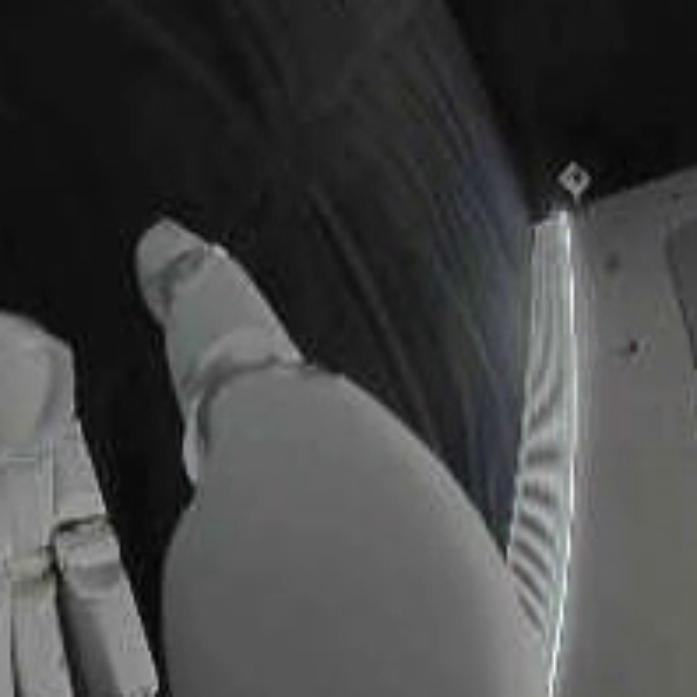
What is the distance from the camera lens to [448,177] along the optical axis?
6.293 feet

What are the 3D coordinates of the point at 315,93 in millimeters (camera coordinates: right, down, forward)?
(-57, -527, 1202)

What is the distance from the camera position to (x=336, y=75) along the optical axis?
4.318 ft

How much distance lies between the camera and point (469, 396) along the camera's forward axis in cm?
176.7

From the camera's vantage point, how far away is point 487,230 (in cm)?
223.5

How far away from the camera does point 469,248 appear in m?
1.98

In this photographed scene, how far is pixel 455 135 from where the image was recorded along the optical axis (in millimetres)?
2101

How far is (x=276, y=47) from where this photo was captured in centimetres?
109.7

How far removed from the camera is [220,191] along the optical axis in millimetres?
845

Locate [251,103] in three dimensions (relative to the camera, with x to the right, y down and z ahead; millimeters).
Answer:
(-181, -422, 974)

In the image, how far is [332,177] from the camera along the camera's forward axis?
119.3 centimetres

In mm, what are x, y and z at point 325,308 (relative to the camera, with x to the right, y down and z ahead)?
(-49, -71, 1076)
